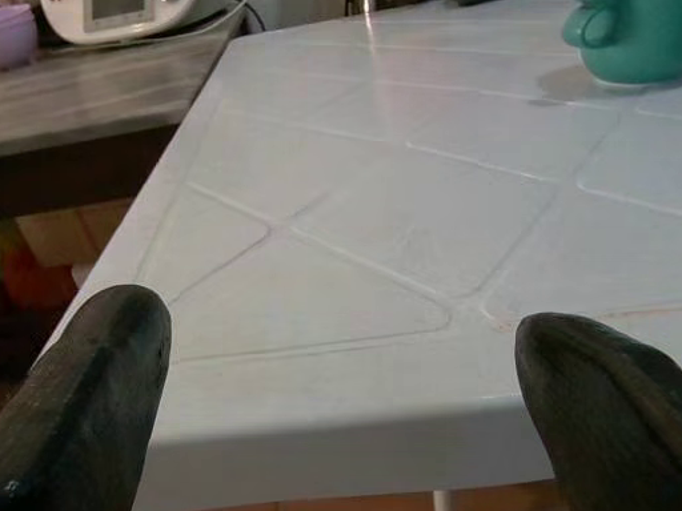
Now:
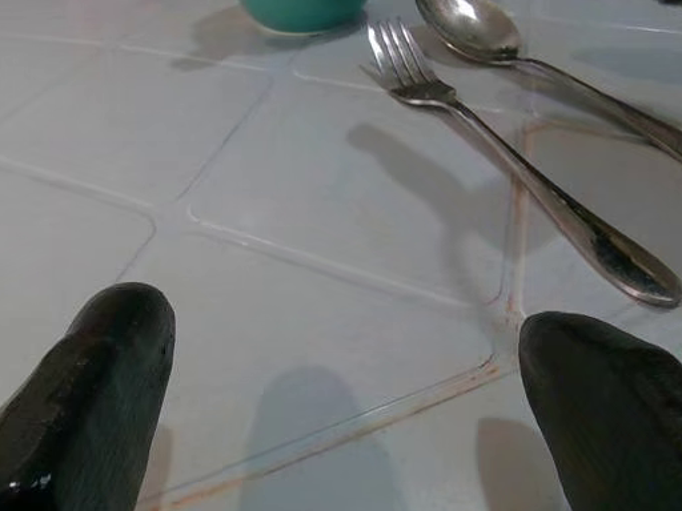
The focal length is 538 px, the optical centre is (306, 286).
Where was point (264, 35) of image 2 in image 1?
[600, 86]
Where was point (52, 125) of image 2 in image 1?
[450, 134]
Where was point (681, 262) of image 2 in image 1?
out of view
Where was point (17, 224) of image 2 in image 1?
[453, 184]
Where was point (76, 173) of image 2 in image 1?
[482, 160]
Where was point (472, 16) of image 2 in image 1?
out of view
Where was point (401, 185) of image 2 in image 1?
out of view
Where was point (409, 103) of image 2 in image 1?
out of view
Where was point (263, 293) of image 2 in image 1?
[655, 230]
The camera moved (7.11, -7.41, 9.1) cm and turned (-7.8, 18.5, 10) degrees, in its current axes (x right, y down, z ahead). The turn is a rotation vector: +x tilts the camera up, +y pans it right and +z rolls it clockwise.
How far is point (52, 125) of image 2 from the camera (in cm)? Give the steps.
Same point in image 1: (450, 134)
Lens distortion: small
With the camera's turn undone = (450, 134) rotated by (7.8, -18.5, -10) degrees = (241, 48)
Shift in x = 241 - 52 = 189 px
Pixels from centre = 241 - 306 = -65 px
Depth = (focal length * move right - pixels from centre * move ahead) / shift = (538 * 7.11 - (-65) * 9.1) / 189 = (3825.18 - (-591.5)) / 189 = 4416.68 / 189 = 23.4 cm
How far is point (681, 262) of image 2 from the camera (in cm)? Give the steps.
Same point in image 1: out of view, so can't triangulate
Depth by eye: about 14.6 cm
